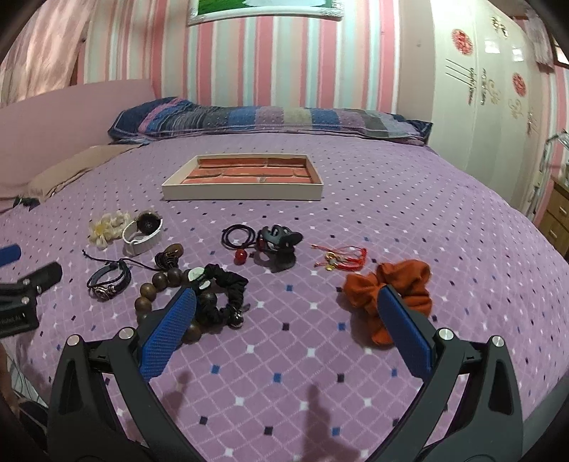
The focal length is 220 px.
Q: Give me the range from the camera to the spot at pixel 221,58. Reply in plain English.
A: The photo places the spot at pixel 221,58 at a depth of 1441 millimetres.
Q: whats closer to the camera the spot at pixel 217,236 or the spot at pixel 327,96
Reply in plain English.
A: Comparing the spot at pixel 217,236 with the spot at pixel 327,96, the nearer to the camera is the spot at pixel 217,236.
Q: The spot at pixel 210,228 is less than 100 millimetres from camera, true? True or false?
A: false
Q: What distance separates the spot at pixel 325,259 from the camera? Reply in plain English.
A: Looking through the camera, the spot at pixel 325,259 is about 274 millimetres away.
Q: Say which is more distant from the camera: the spot at pixel 236,366 or the spot at pixel 259,94. Reply in plain English.
A: In this photo, of the spot at pixel 236,366 and the spot at pixel 259,94, the more distant one is the spot at pixel 259,94.
